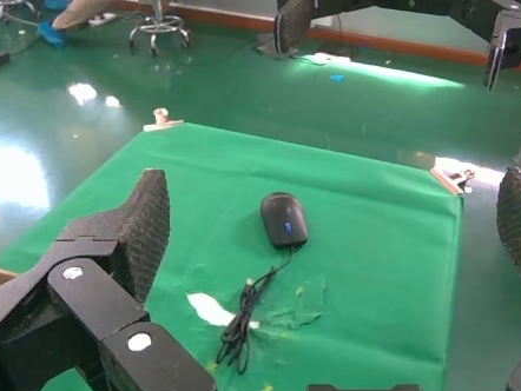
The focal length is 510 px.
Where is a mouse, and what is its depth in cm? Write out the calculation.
Position in the image: (282, 212)
Edge pixels: (264, 226), (303, 214)
Apparent size = √((303 − 264)² + (226 − 214)²) = 41 px
True size ≈ 5.7 cm
Depth = focal length × true size / apparent size = 510 × 5.7 / 41 = 70.9 cm
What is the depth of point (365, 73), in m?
2.95
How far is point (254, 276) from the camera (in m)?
0.66
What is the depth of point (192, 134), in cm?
92.8
